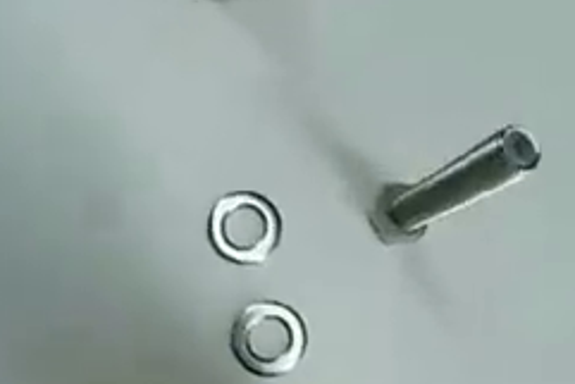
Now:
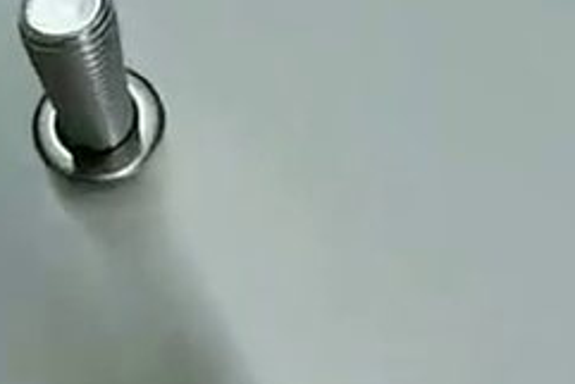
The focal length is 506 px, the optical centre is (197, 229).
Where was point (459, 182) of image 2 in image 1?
[534, 8]
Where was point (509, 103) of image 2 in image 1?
out of view
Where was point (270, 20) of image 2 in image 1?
out of view
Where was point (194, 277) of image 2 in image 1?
[344, 63]
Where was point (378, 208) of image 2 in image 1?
[479, 19]
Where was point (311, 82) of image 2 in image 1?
out of view
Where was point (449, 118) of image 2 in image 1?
out of view
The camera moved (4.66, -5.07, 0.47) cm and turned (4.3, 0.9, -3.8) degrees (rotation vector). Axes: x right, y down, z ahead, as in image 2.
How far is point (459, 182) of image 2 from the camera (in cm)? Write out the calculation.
Same point in image 1: (534, 8)
Lens distortion: too large to triangulate
Estimated depth ≈ 15.6 cm
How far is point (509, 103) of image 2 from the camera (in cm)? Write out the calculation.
Same point in image 1: out of view, so can't triangulate
Estimated depth ≈ 16.6 cm
